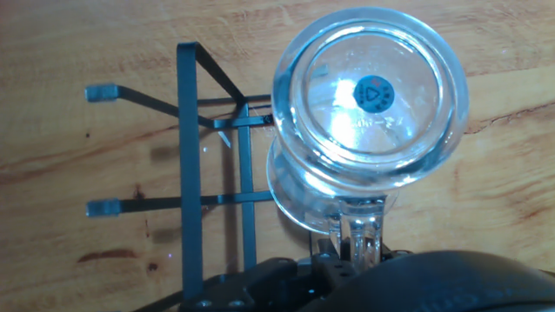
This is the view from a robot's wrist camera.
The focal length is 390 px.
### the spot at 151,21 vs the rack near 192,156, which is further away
The spot at 151,21.

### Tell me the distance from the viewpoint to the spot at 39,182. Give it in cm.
Roughly 42.6 centimeters.

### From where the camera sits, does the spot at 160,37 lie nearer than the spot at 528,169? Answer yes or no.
No.

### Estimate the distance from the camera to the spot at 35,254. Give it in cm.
Roughly 41.7 centimeters.

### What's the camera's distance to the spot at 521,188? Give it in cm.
Roughly 36.4 centimeters.

